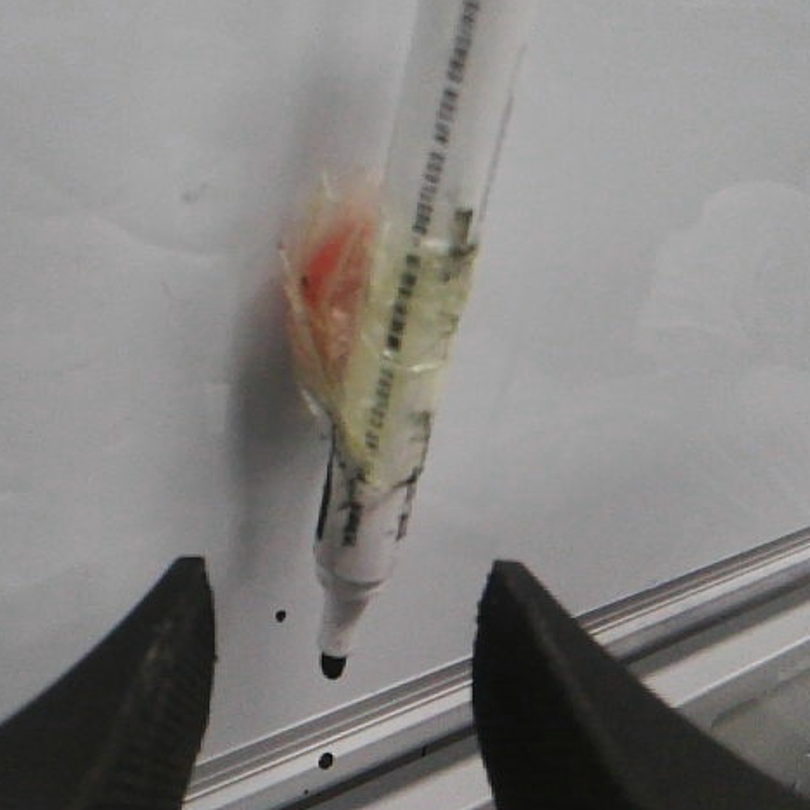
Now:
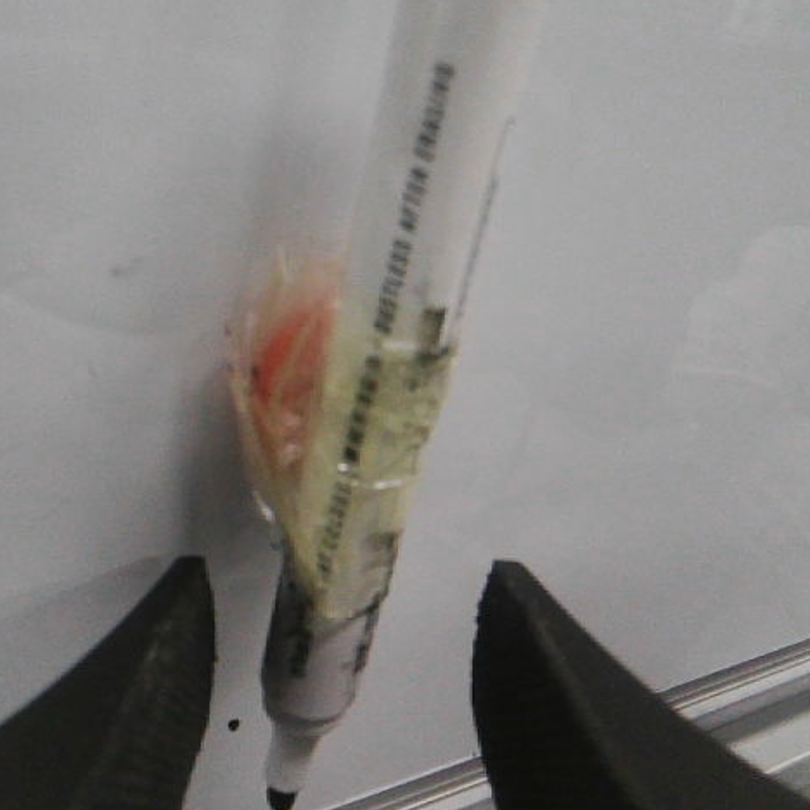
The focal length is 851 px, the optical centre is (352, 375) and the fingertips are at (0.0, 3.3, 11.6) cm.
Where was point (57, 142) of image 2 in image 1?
[136, 85]
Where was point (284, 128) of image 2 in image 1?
[326, 69]
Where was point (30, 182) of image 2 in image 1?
[114, 120]
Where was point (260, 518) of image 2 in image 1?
[309, 415]
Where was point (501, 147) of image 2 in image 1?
[517, 69]
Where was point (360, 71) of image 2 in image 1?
[389, 17]
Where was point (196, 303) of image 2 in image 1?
[253, 224]
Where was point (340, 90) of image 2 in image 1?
[374, 34]
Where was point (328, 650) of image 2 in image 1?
[376, 517]
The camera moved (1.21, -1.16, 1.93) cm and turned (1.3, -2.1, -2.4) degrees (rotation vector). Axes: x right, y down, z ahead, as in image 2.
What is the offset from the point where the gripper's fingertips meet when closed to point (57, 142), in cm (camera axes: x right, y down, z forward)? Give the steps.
Match in image 1: (136, 85)
Lens distortion: small
Without the rotation = (136, 85) rotated by (-1.3, 2.1, 2.4) degrees = (182, 101)
Parallax in x = 182 - 57 = 125 px
Pixels from centre = 182 - 352 = -170 px
Depth = (focal length * move right - pixels from centre * move ahead) / parallax = (851 * 1.21 - (-170) * 1.93) / 125 = (1029.71 - (-328.1)) / 125 = 1357.81 / 125 = 10.9 cm
Right of the camera = (x - centre x) * depth / focal length = (57 - 352) * 10.9 / 851 = -3.8 cm
Down from the camera = (y - centre y) * depth / focal length = (142 - 375) * 10.9 / 851 = -3.0 cm
Offset = (right, down, depth) - fingertips = (-3.8, -3.0, 10.9) - (0.0, 3.3, 11.6) = (-3.8, -6.3, -0.7) cm
Would the fingertips close on that exact spot? no
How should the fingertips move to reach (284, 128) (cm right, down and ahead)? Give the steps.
Match in image 1: (326, 69)
Lens distortion: small
Without the rotation = (326, 69) rotated by (-1.3, 2.1, 2.4) degrees = (370, 91)
Parallax in x = 370 - 284 = 86 px
Pixels from centre = 370 - 352 = 18 px
Depth = (focal length * move right - pixels from centre * move ahead) / parallax = (851 * 1.21 - 18 * 1.93) / 86 = (1029.71 - 34.74) / 86 = 994.97 / 86 = 11.6 cm
Right of the camera = (x - centre x) * depth / focal length = (284 - 352) * 11.6 / 851 = -0.9 cm
Down from the camera = (y - centre y) * depth / focal length = (128 - 375) * 11.6 / 851 = -3.4 cm
Offset = (right, down, depth) - fingertips = (-0.9, -3.4, 11.6) - (0.0, 3.3, 11.6) = (-0.9, -6.7, 0.0) cm
Would the fingertips close on that exact spot? no
